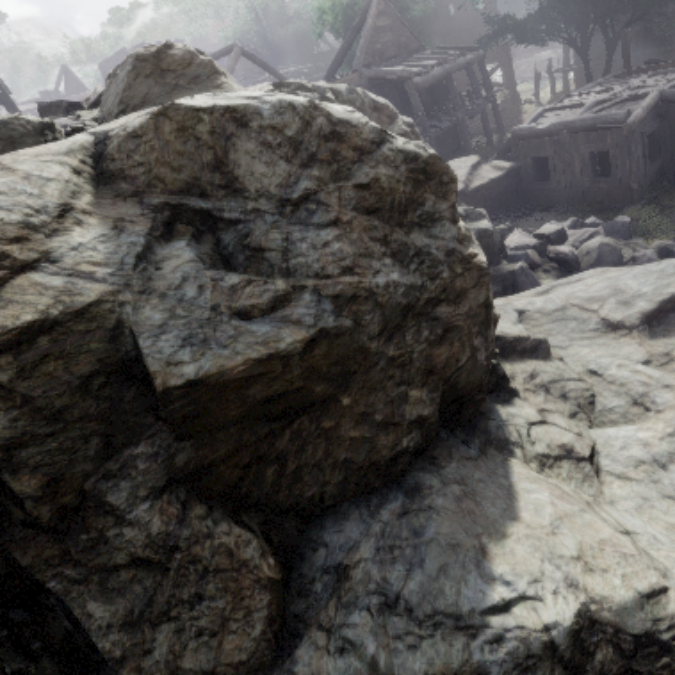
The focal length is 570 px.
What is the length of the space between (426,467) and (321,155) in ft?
9.88

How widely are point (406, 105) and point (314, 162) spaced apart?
85.4 ft

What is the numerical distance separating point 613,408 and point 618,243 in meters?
8.34

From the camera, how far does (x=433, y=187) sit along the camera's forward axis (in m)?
5.49

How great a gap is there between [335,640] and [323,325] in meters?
2.14

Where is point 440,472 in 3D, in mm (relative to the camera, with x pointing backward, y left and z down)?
(-5301, -990, 1268)

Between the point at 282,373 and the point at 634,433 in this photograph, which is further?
the point at 634,433

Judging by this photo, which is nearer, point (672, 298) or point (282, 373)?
point (282, 373)

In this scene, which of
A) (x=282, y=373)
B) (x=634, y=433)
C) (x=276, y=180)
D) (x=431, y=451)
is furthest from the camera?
(x=634, y=433)

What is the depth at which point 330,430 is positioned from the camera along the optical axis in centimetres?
473

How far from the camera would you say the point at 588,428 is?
7.43 meters

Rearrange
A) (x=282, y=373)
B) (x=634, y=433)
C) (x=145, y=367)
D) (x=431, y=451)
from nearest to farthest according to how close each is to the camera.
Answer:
(x=145, y=367) → (x=282, y=373) → (x=431, y=451) → (x=634, y=433)

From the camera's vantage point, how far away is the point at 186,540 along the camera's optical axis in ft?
12.8

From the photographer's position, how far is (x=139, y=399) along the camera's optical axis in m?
3.90

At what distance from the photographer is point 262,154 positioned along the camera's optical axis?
4.74 metres

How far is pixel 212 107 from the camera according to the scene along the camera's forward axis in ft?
15.1

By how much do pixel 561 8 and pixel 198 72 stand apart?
109ft

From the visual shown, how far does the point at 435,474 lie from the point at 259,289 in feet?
8.07

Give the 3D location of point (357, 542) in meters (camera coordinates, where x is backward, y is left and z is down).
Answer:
(-4.46, -0.17, 1.58)

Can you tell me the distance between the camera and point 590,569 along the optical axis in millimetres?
4178

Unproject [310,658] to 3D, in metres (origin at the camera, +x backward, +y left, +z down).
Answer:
(-3.74, 0.15, 2.06)

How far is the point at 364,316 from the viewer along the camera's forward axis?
15.3ft

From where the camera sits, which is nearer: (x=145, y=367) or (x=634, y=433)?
(x=145, y=367)
